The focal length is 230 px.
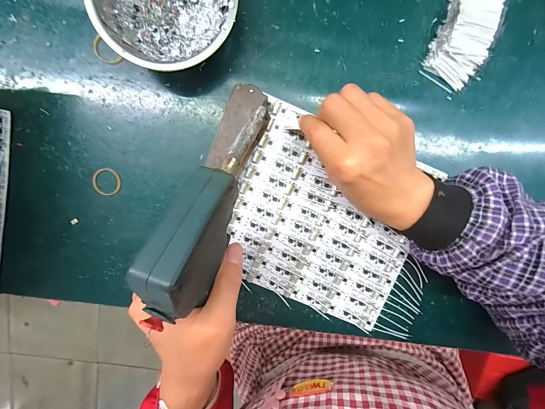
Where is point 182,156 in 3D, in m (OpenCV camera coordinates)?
(-0.096, -0.052, 0.248)

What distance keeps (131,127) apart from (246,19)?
16.3 centimetres

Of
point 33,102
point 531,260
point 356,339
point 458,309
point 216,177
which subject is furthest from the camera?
point 356,339

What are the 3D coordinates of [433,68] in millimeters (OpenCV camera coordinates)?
(165, -139, 238)

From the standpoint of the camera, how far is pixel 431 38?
0.780 ft

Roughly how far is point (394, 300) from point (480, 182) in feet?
0.50

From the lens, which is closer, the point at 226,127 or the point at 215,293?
the point at 215,293

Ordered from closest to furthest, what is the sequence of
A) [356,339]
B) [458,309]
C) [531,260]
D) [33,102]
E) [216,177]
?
[216,177], [531,260], [33,102], [458,309], [356,339]

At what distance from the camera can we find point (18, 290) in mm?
273

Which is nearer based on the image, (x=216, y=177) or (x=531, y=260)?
(x=216, y=177)

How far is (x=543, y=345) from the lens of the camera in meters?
0.21

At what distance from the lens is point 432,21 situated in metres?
0.24

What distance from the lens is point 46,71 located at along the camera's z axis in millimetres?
239

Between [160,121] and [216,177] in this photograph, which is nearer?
[216,177]

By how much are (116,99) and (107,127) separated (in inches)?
1.20

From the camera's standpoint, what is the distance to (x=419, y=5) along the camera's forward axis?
0.23 m

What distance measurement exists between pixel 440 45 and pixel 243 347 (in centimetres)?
50.5

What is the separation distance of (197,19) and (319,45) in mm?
122

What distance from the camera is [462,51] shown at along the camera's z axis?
230 mm

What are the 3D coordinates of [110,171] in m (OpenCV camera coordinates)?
(-0.175, -0.036, 0.251)

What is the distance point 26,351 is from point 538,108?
1.86m

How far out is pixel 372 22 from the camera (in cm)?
23.6

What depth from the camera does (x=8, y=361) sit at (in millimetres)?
1067
